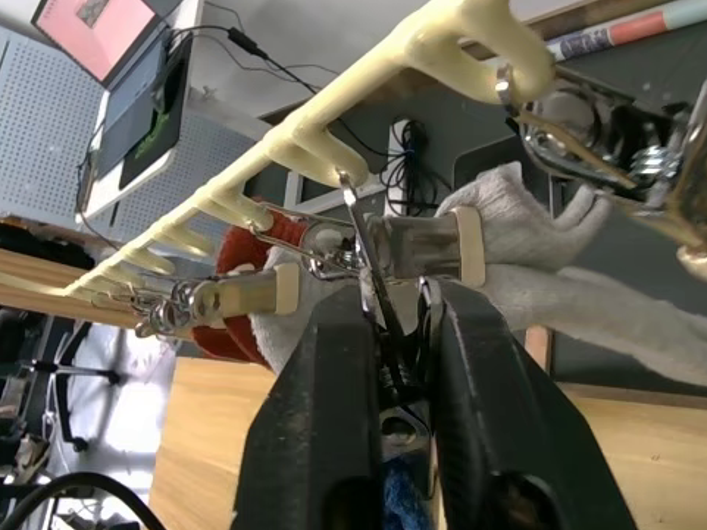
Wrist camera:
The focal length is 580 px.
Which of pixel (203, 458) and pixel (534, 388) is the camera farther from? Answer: pixel (203, 458)
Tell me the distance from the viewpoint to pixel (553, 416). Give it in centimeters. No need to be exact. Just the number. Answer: 7
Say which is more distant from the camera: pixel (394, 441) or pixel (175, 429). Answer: pixel (175, 429)
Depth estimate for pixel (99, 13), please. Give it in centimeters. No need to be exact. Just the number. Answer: 118
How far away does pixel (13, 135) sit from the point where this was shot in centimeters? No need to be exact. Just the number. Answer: 152
